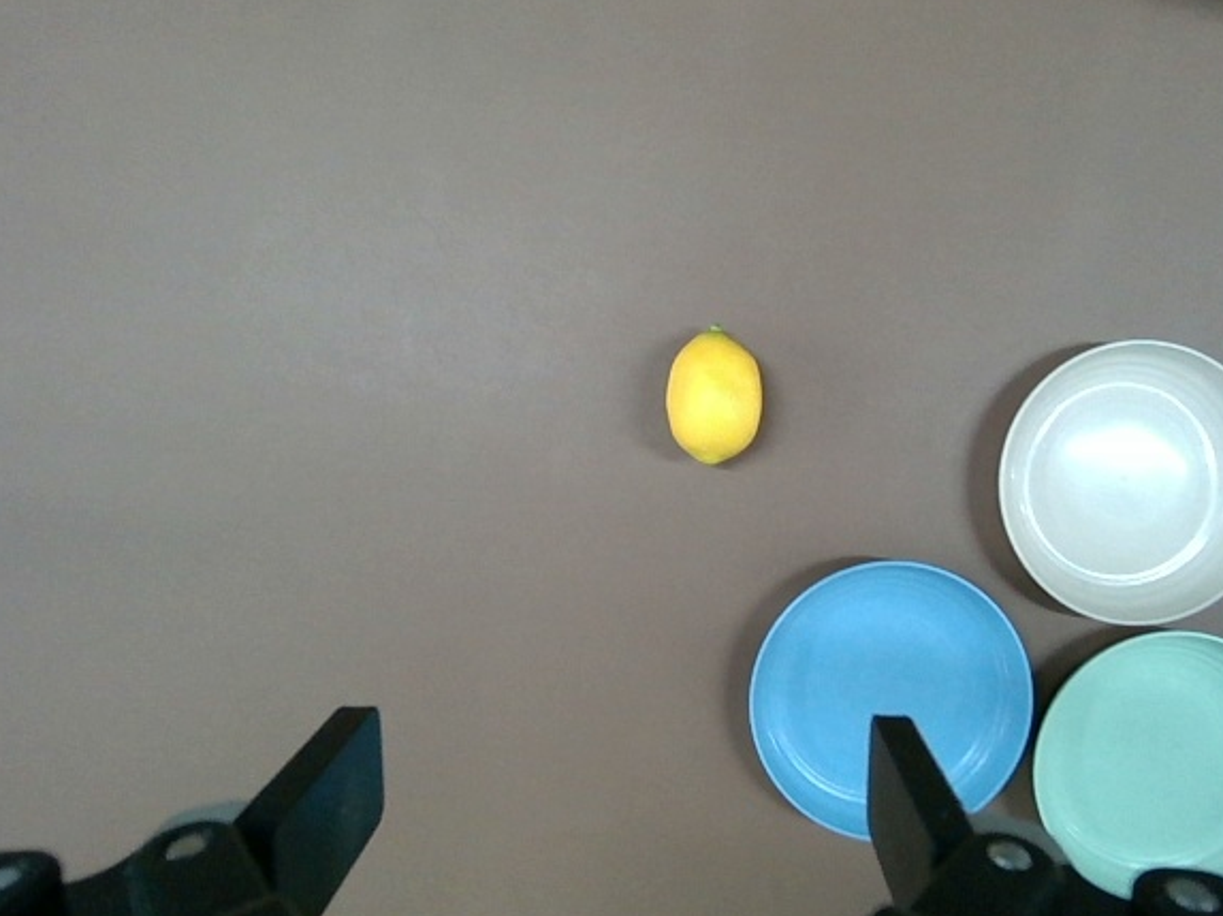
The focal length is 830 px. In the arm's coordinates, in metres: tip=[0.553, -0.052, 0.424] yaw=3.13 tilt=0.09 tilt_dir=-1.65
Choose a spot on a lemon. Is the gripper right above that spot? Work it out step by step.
Lemon: pixel (711, 381)
Spot straight below the gripper: (663, 530)
Error right in the image ~ 0.034 m
Error up in the image ~ 0.100 m
Image right, in the arm's axes = (cos(yaw), sin(yaw)) = (cos(3.13), sin(3.13)) = (-1.000, 0.012)
Image up, in the arm's axes = (-sin(yaw), cos(yaw)) = (-0.012, -1.000)
Move = error right * image right + error up * image up = 0.034 * (-1.000, 0.012) + 0.100 * (-0.012, -1.000) = (-0.035, -0.100) m
Goal = tip + move = (0.553, -0.052) + (-0.035, -0.100) = (0.518, -0.152) m
Distance to move = sqrt((-0.035)**2 + (-0.100)**2) = 0.106 m
Lined up (within 0.02 m)? 0.106 >= 0.02, so no
